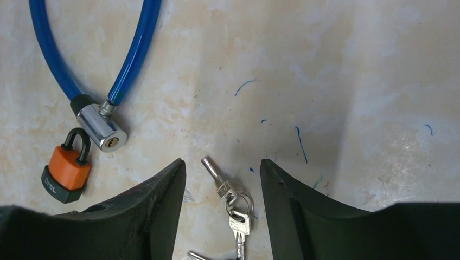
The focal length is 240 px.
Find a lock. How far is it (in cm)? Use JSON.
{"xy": [66, 171], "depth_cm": 22.4}
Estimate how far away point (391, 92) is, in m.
0.128
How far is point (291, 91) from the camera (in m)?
0.150
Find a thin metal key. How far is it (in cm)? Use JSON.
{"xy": [225, 190], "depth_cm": 17.4}
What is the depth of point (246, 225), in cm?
16.8
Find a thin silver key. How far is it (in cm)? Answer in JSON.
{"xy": [240, 227], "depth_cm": 17.1}
